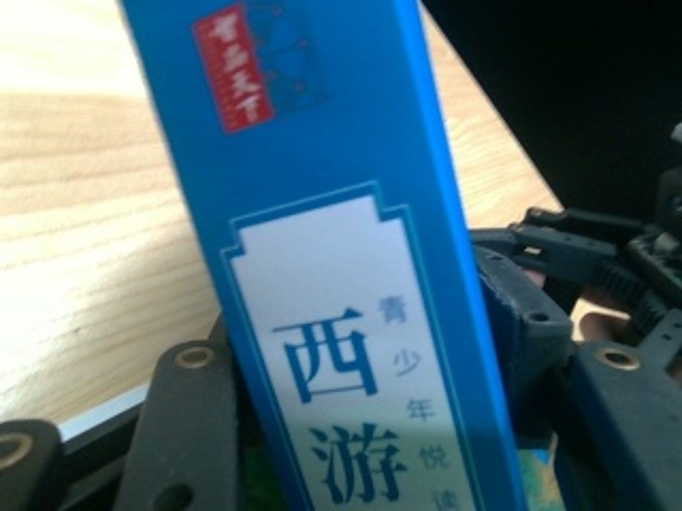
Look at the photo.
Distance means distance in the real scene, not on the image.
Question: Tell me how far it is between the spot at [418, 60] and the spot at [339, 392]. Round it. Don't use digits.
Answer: four centimetres

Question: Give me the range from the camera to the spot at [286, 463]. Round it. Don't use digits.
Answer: seven centimetres

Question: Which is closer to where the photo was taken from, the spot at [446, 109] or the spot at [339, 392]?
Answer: the spot at [339, 392]

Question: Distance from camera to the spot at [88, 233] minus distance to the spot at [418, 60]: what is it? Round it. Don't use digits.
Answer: eleven centimetres

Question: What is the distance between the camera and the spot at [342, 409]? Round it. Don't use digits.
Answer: seven centimetres

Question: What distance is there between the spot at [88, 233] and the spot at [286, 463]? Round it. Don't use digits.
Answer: thirteen centimetres

